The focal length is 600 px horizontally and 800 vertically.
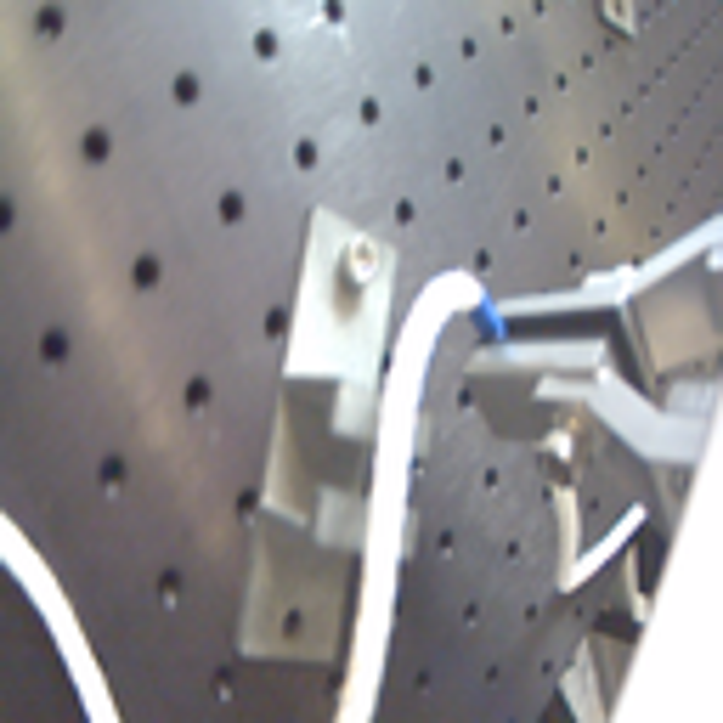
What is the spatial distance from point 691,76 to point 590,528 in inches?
8.72

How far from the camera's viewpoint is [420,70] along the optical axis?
17.9 centimetres

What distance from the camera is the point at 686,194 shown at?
0.294m

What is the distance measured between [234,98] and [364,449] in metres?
0.074

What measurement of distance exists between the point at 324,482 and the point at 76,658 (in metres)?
0.068

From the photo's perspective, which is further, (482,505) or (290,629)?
(482,505)

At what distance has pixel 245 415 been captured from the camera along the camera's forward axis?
0.141m

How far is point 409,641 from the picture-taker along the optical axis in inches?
6.80

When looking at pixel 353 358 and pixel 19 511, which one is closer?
pixel 19 511

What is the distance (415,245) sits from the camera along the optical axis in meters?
0.172

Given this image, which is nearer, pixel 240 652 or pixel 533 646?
pixel 240 652

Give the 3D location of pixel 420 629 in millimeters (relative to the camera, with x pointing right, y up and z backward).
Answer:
(17, -61, -176)

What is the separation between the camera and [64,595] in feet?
0.374

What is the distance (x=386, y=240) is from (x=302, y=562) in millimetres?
70

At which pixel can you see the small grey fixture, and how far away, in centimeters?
(324, 426), 13.0 centimeters

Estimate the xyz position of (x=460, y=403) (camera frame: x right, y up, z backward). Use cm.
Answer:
(3.0, -0.9, -19.2)

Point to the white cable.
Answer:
(426,358)

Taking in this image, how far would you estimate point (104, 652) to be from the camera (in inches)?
4.68

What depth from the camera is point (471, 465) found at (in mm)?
188
